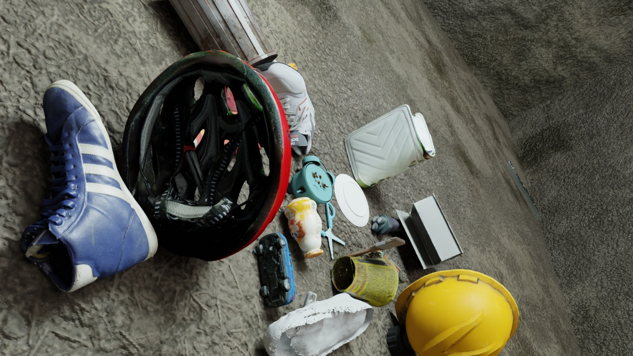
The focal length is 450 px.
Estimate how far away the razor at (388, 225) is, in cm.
113.4
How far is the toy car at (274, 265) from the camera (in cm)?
74.1
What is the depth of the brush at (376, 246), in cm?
89.5
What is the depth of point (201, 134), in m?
0.76
